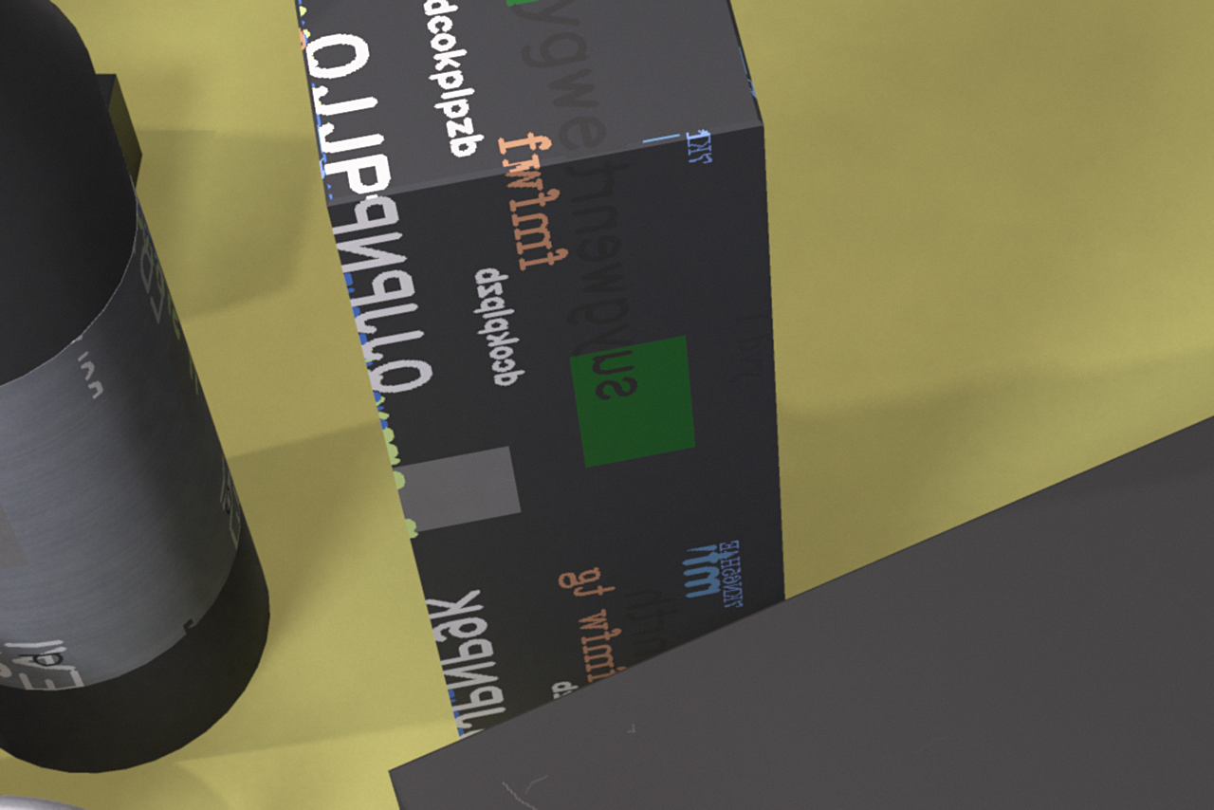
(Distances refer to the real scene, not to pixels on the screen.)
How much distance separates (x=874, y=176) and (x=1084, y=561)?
0.179 meters

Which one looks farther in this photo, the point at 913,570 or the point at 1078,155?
the point at 1078,155

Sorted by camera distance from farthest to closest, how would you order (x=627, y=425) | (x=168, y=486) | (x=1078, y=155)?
(x=1078, y=155) → (x=168, y=486) → (x=627, y=425)

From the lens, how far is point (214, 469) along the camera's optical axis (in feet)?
2.037

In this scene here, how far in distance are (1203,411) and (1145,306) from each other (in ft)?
0.107

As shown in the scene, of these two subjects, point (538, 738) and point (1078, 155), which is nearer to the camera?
point (538, 738)

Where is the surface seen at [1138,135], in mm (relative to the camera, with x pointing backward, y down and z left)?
(-739, -68, -134)

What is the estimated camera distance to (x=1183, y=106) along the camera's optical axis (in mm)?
743

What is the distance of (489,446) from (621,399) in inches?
1.05

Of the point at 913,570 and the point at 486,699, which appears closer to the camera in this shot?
the point at 913,570

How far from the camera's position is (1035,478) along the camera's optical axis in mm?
685

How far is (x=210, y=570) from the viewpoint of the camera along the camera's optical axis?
629mm

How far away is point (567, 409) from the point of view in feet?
1.790

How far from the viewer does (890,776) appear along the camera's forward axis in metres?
0.562

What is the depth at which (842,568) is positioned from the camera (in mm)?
675

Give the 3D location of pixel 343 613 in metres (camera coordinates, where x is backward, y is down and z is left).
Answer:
(-0.678, 0.048, 0.061)

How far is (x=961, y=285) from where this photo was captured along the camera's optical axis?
0.717 metres

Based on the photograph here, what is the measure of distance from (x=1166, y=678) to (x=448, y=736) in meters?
0.171

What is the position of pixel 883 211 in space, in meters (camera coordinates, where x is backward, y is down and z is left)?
(-0.731, -0.048, -0.069)

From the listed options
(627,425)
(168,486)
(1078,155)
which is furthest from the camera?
(1078,155)

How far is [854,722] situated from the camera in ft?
1.866

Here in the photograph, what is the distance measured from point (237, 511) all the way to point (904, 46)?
0.229 m

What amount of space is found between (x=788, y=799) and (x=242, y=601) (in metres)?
0.151
